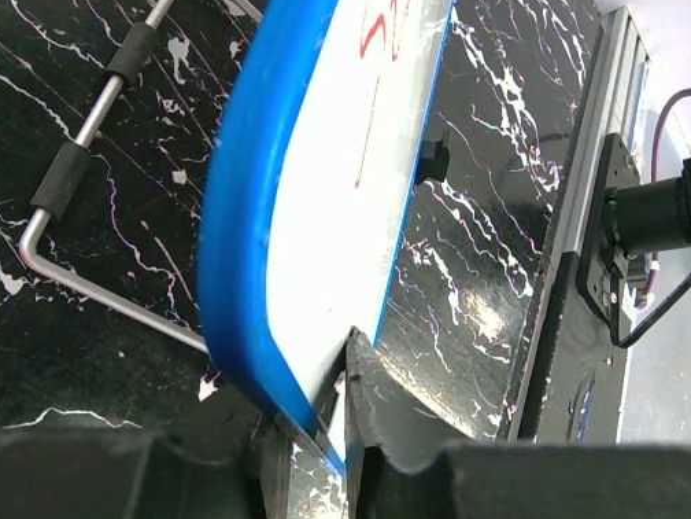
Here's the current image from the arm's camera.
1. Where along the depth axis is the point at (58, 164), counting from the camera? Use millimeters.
Approx. 181 millimeters
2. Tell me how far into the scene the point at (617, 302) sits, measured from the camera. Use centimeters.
Approx. 48.2 centimeters
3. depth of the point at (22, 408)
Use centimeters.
Approx. 16.7 centimeters
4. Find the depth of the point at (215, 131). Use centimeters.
Approx. 23.5 centimeters
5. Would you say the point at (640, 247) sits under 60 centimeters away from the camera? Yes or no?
Yes
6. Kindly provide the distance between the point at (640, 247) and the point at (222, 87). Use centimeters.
Approx. 41.3 centimeters
